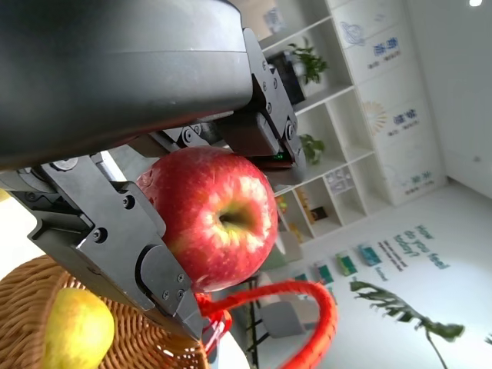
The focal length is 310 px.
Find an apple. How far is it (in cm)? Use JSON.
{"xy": [214, 200], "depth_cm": 12.2}
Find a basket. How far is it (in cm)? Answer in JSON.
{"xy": [142, 345], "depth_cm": 26.6}
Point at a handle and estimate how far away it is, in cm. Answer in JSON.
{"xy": [240, 299], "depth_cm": 25.3}
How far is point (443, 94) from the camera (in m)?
3.09
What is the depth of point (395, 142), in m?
3.55
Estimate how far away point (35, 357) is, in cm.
13.9
